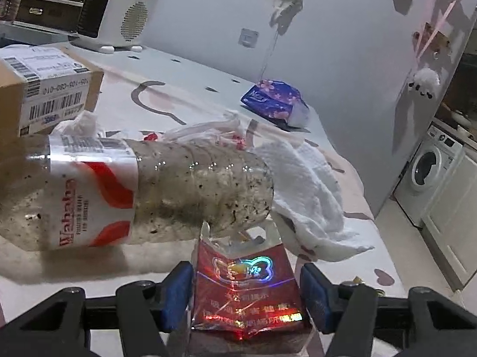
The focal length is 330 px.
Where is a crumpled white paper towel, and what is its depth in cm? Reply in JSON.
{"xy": [313, 189], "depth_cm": 27.9}
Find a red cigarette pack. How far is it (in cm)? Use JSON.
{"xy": [247, 289], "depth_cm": 13.1}
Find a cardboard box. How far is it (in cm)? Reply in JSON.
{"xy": [16, 98], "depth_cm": 16.0}
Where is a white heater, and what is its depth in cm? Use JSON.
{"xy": [121, 6], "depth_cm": 65.8}
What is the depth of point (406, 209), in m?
2.79
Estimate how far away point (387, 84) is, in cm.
97.0
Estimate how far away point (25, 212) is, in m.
0.14
